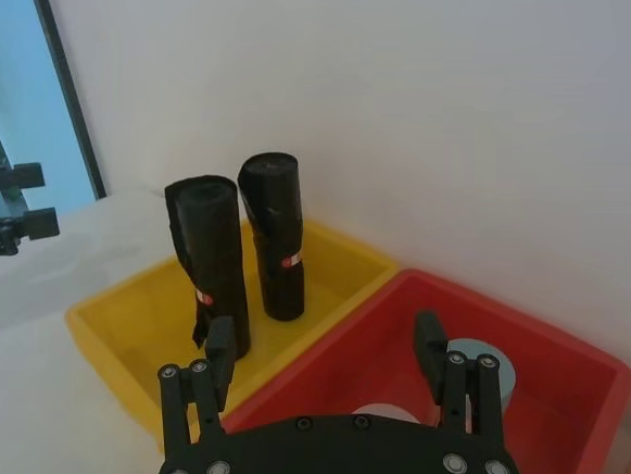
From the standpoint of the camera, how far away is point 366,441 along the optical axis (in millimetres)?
106

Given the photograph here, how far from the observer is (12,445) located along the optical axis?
323 millimetres

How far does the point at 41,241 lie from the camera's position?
1.797 feet

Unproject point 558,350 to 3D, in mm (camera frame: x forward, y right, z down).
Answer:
(314, 177, 83)

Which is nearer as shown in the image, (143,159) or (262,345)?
(262,345)

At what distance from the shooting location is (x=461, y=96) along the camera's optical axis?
1.049ft

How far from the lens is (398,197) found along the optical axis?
1.294 feet

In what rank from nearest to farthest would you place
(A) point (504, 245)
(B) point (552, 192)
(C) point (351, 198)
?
(B) point (552, 192) → (A) point (504, 245) → (C) point (351, 198)

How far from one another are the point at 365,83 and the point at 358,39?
0.035 m

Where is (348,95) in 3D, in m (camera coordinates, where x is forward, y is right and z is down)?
(0.385, 0.029, -0.128)

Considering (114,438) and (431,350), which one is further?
(114,438)

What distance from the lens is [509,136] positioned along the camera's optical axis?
0.310 m

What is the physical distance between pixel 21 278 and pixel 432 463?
0.539 m

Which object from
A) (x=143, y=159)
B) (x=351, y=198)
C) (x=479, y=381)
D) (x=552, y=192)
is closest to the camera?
(x=479, y=381)

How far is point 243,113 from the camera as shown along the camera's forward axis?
0.476m

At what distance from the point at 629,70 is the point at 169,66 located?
46.9 centimetres

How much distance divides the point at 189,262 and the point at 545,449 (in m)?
0.291

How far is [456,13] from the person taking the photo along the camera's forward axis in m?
0.294

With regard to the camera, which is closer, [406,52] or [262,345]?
[406,52]

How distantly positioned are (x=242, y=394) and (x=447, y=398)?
6.88 inches

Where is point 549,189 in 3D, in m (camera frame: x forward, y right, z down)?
(0.307, 0.167, -0.034)

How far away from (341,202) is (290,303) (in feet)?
0.378

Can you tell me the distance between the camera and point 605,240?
0.296 m
